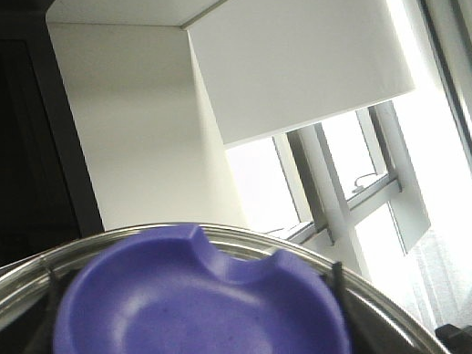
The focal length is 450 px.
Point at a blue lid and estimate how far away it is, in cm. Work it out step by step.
Pixel: (171, 325)
Opposite edges: (57, 318), (342, 318)
Size in pixels = 342 - 57 = 285 px
True size ≈ 5.1 cm
Depth = focal length × true size / size in pixels = 450 × 5.1 / 285 = 8.1 cm
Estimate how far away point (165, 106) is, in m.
0.77
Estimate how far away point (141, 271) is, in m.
0.09
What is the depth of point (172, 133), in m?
0.77
